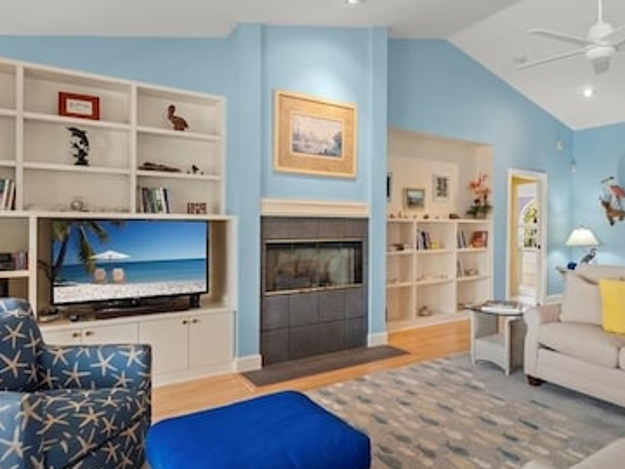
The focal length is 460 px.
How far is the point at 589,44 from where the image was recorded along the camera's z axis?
2673 millimetres

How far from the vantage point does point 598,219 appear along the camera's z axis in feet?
21.1

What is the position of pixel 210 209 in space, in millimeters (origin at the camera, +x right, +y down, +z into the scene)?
(-862, -231, 4261)

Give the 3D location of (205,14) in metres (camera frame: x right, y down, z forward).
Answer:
(-0.81, -1.74, 3.73)

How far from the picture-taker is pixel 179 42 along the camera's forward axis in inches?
161

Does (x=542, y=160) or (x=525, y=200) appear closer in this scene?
(x=542, y=160)

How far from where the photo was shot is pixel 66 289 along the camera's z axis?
3.54 metres

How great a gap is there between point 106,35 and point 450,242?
4222 millimetres

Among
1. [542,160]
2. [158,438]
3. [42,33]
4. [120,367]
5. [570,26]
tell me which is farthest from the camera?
[542,160]

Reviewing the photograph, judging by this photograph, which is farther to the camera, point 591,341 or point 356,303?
point 356,303

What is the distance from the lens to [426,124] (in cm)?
523

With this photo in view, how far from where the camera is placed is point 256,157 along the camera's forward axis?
158 inches

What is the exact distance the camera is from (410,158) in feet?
18.4

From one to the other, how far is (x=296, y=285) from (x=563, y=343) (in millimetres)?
2330

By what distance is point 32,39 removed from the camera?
3.65m

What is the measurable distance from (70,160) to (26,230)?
23.7 inches

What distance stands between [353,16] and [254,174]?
5.57 feet

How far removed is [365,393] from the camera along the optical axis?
328cm

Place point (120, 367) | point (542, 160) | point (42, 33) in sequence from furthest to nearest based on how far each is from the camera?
point (542, 160)
point (42, 33)
point (120, 367)

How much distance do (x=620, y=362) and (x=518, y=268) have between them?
4.88 meters

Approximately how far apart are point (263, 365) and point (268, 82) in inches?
97.5

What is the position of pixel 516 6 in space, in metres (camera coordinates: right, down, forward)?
(2.13, -2.38, 4.40)

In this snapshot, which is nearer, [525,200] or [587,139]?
[587,139]
